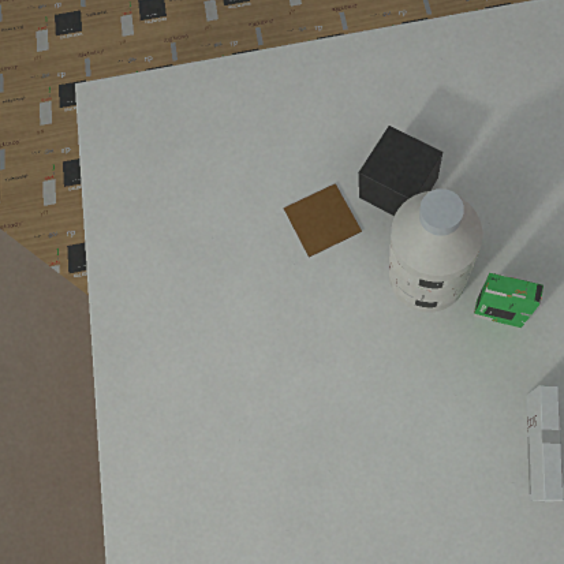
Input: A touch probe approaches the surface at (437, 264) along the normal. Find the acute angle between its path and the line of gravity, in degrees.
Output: 54 deg
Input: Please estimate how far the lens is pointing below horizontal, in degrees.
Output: 71 deg
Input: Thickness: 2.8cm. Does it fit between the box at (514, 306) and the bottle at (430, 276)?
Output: No
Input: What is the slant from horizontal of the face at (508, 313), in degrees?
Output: 90 deg
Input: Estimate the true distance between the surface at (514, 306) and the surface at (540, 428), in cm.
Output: 9.3cm
